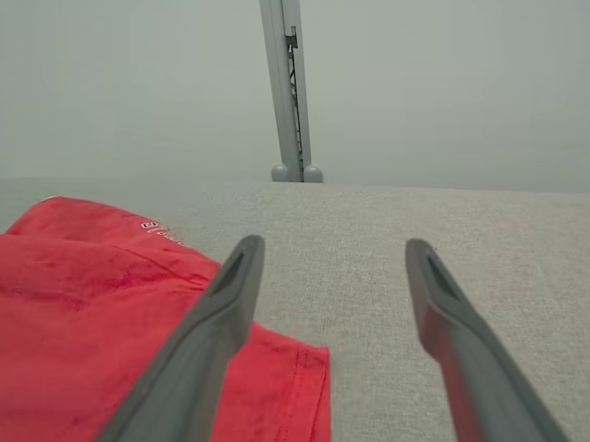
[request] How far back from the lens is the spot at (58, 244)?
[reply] 10.3 inches
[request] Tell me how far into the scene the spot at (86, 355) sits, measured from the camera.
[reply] 8.7 inches
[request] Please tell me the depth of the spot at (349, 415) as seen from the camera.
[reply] 7.6 inches
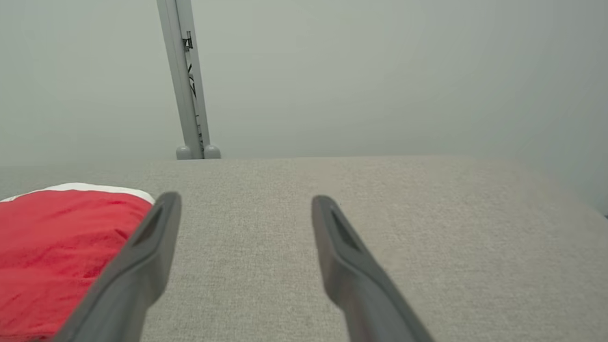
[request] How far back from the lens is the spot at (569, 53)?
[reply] 27.5 inches
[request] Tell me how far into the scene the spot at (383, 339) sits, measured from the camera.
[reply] 2.6 inches
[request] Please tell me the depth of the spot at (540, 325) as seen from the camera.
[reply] 10.0 inches
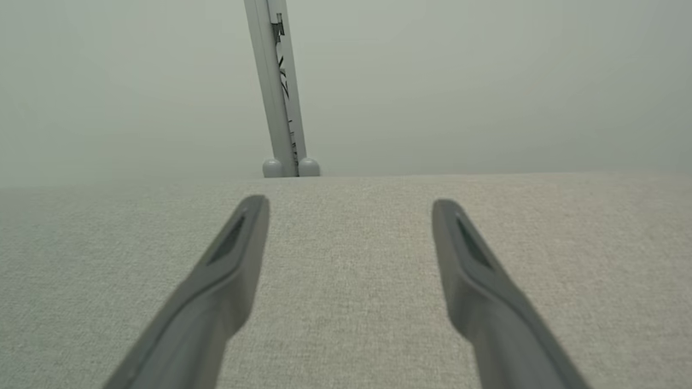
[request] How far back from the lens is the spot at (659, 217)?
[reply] 13.7 inches
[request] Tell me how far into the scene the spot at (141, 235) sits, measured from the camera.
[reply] 14.9 inches
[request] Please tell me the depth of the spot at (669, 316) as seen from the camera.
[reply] 10.0 inches
